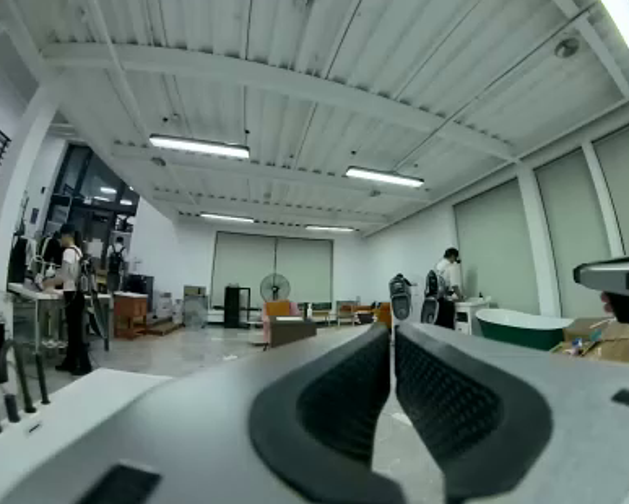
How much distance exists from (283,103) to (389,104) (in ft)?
3.59

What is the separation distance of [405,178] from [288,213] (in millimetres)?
3143

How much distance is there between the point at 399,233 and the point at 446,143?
3.18 m

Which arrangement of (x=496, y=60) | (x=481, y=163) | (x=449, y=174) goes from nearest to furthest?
(x=496, y=60), (x=481, y=163), (x=449, y=174)

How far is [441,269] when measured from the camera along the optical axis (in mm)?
3411

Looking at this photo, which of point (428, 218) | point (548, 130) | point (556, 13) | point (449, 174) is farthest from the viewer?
point (428, 218)

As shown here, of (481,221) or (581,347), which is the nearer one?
(581,347)

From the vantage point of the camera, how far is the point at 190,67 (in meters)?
1.68

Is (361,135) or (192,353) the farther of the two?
(192,353)

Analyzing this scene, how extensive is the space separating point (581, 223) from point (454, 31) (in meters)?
2.65

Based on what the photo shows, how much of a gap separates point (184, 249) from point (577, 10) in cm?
722.2

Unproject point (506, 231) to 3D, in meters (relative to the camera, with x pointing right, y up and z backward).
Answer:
(2.801, 0.205, -2.898)

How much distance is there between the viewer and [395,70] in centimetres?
167.8

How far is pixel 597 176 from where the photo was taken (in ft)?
4.79

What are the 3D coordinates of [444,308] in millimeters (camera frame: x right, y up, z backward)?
(1838, -892, -3263)

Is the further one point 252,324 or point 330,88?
point 252,324

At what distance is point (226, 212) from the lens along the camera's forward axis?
5.40 m

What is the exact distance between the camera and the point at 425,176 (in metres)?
3.66

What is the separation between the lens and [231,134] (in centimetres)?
293.4

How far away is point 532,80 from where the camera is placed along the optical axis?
1.32 metres

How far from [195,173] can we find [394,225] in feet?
14.51

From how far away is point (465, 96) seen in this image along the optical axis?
1.79 metres

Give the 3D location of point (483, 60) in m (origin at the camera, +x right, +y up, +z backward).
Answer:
(1.341, 1.604, -1.323)
